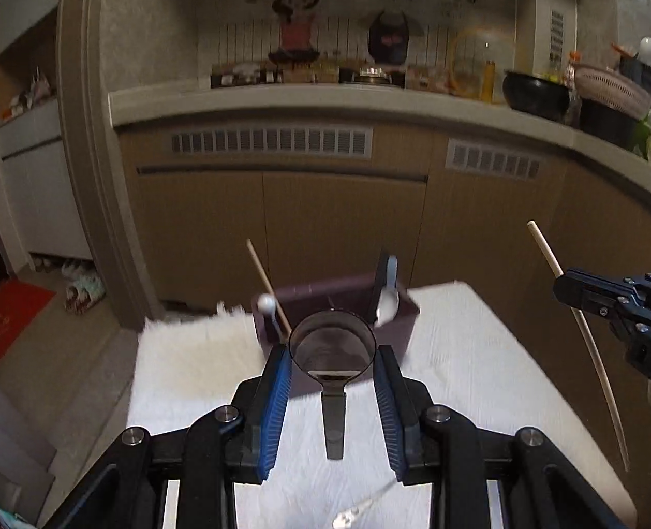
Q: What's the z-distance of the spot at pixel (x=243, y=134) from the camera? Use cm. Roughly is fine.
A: 78 cm.
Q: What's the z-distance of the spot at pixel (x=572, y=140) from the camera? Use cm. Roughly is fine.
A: 62 cm.
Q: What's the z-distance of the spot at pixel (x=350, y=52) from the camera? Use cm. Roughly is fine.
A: 110 cm.
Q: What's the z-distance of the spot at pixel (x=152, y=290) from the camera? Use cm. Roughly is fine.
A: 113 cm.
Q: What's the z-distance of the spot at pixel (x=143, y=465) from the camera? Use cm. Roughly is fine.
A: 6 cm.
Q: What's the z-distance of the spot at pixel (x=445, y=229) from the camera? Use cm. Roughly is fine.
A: 85 cm.
